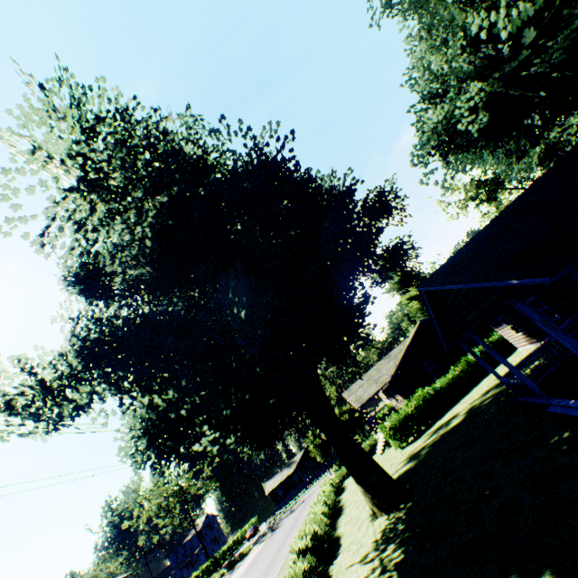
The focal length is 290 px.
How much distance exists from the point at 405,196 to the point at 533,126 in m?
9.44

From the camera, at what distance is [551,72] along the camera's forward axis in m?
14.6

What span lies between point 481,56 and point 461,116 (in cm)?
339

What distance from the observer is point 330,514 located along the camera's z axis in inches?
822

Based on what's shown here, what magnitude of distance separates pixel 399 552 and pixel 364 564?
7.14 ft

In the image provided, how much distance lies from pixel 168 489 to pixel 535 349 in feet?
240

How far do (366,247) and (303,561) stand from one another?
731 inches

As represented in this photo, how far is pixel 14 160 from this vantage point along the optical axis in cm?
1192

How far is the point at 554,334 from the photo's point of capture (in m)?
7.07

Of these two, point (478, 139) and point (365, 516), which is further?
point (478, 139)

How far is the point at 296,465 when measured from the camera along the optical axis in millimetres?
68688

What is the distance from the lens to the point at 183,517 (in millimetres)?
61375

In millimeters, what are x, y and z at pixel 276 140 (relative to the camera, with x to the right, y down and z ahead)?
(-713, -8691, 16906)

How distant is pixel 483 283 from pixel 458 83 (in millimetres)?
19327

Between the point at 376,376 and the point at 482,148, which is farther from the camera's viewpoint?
the point at 376,376

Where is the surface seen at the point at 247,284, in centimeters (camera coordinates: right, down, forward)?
(-167, -16, 1148)

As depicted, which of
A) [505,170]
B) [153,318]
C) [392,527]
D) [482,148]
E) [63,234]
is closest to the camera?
[153,318]

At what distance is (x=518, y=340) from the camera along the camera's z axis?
20703 millimetres

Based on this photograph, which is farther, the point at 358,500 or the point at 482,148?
the point at 482,148

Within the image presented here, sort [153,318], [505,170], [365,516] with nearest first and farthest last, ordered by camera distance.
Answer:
1. [153,318]
2. [365,516]
3. [505,170]

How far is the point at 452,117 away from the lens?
18.7 m

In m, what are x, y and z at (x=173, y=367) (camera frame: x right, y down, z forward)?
(-3.18, 2.16, 7.99)

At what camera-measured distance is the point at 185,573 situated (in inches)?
2936
